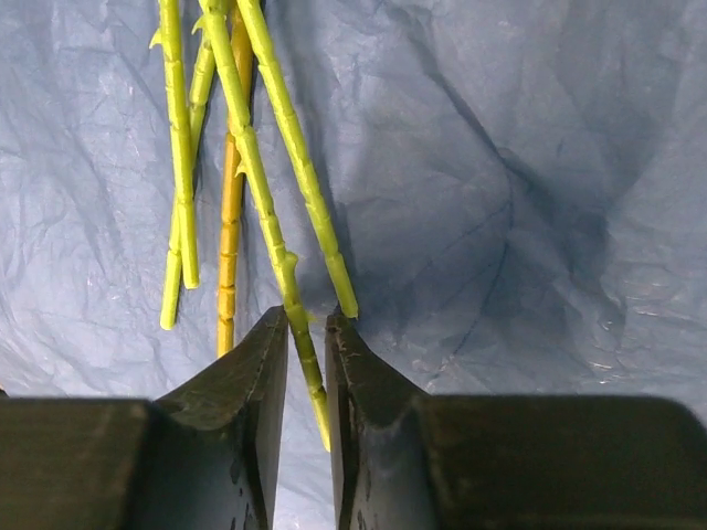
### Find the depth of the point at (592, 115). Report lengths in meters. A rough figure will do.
0.09 meters.

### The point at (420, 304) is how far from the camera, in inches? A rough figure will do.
5 inches.

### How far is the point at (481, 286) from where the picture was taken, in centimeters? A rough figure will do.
13 centimeters.

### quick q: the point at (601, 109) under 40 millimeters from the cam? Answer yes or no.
No.

